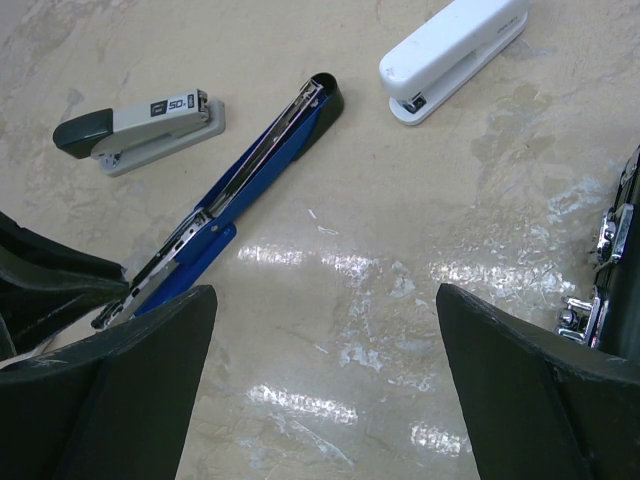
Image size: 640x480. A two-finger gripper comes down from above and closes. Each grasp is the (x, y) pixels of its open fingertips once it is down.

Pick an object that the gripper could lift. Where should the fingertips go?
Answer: [[134, 98], [145, 165]]

